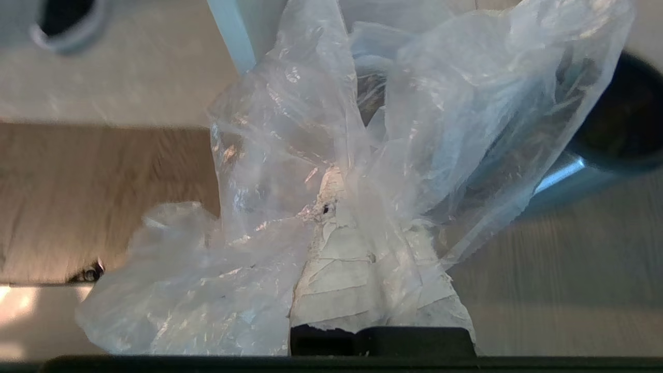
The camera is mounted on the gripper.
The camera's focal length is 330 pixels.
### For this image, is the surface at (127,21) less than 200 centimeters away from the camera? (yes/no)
Yes

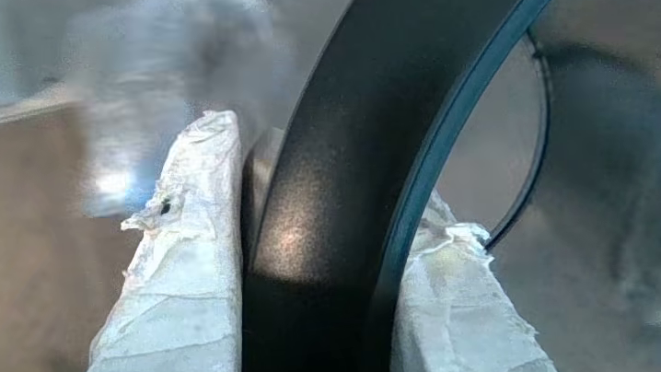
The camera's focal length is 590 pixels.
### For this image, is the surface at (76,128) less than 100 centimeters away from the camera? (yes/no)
Yes

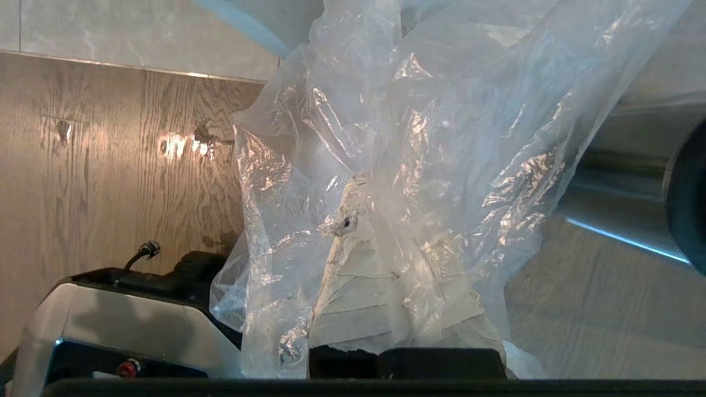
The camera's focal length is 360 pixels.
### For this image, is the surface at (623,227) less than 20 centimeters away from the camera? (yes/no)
No

